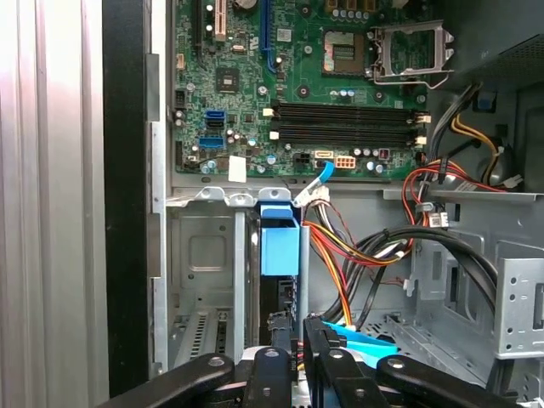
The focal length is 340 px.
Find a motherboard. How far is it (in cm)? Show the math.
Position in the image: (278, 88)
Edge pixels: (175, 90), (426, 90)
Span in the image = 426 - 175 = 251 px
Actual span ≈ 24.2 cm
Depth = focal length × actual span / span in the image = 340 × 24.2 / 251 = 32.8 cm
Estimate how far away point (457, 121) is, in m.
0.312
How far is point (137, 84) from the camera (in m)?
0.154
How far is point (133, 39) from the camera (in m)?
0.153
